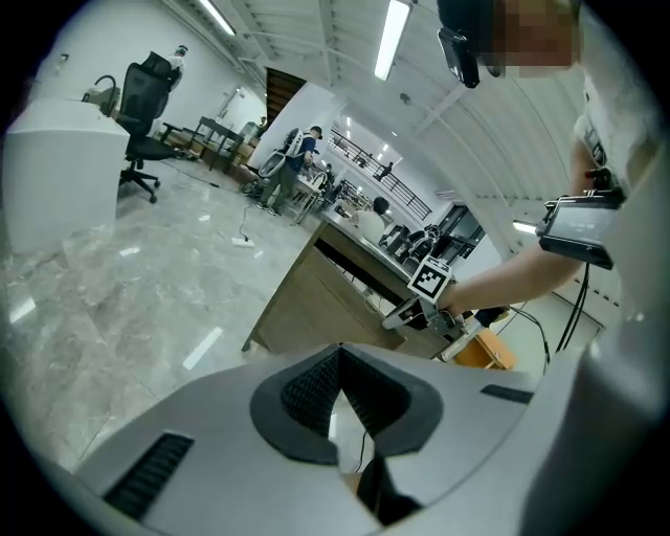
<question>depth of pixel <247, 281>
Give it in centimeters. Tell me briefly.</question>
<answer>From where the picture was taken, pixel <247, 281> is about 106.3 cm away.</answer>
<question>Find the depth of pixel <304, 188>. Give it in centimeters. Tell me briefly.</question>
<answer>The camera sees pixel <304, 188> at a depth of 272.7 cm.</answer>
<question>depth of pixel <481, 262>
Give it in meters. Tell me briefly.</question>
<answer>Seen from the camera, pixel <481, 262> lies at a depth of 3.756 m.</answer>
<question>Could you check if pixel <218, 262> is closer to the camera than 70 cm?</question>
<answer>no</answer>
